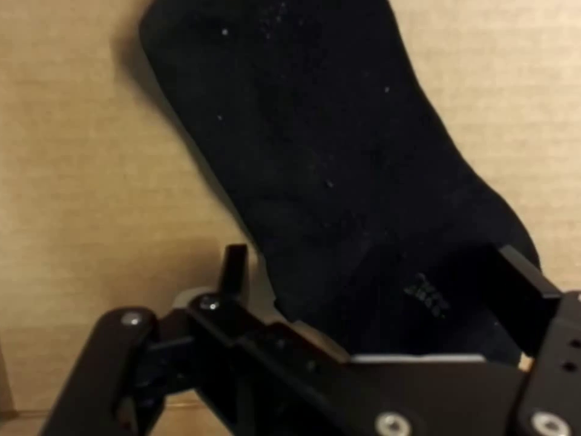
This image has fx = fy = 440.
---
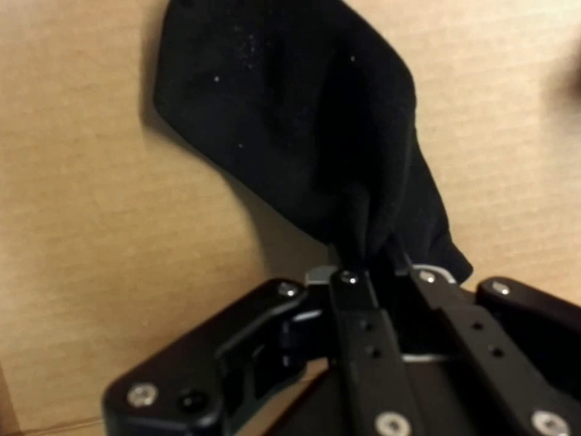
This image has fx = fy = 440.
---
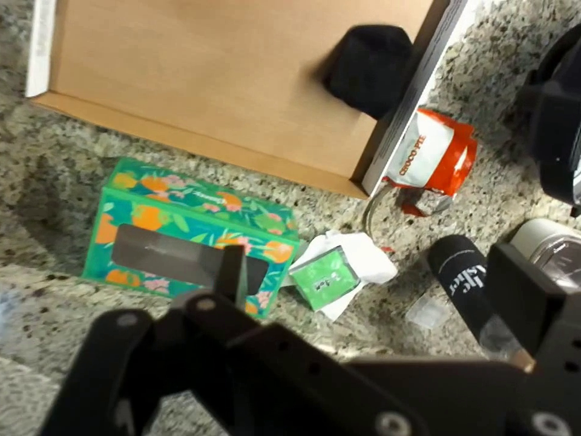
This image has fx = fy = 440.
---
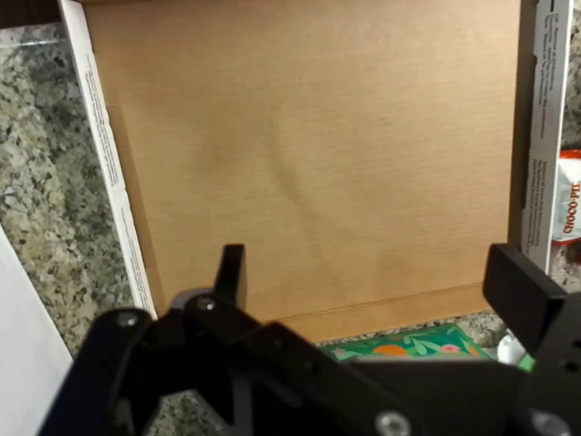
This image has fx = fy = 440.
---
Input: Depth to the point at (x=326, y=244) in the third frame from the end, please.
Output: 19.0cm
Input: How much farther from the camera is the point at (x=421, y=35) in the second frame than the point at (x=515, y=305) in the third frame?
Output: 4.5cm
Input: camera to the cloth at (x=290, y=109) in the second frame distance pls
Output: 17.8cm
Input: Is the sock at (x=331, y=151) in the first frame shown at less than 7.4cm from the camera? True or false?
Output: False
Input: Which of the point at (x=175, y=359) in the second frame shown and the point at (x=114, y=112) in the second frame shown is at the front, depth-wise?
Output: The point at (x=175, y=359) in the second frame shown
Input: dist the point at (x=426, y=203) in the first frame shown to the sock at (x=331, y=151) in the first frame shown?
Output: 4.1cm
